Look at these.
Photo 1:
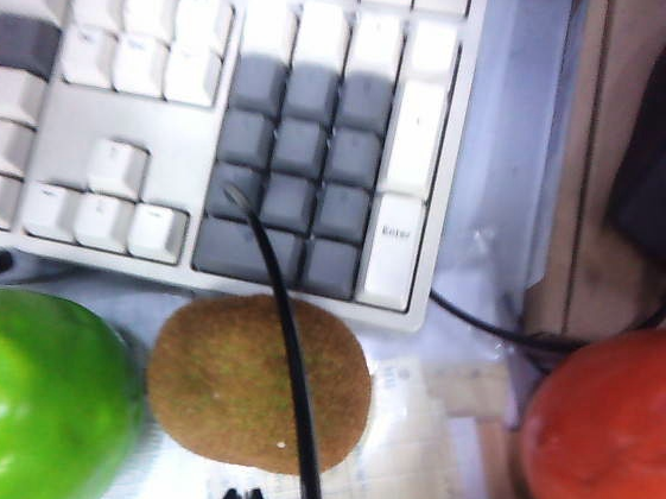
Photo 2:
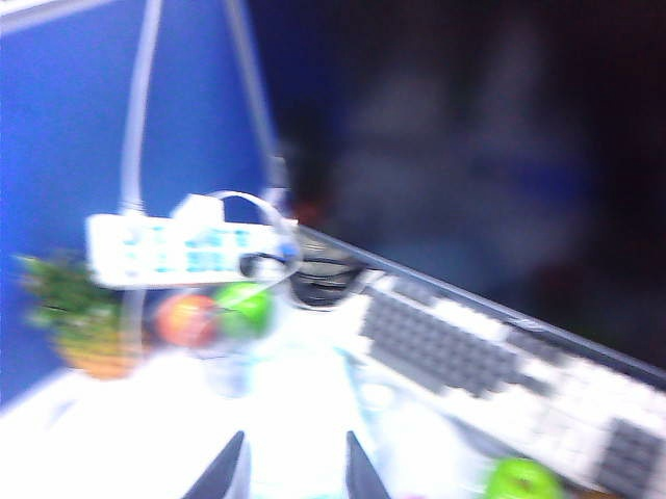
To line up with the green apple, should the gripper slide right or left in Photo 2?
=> right
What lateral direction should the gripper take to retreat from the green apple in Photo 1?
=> right
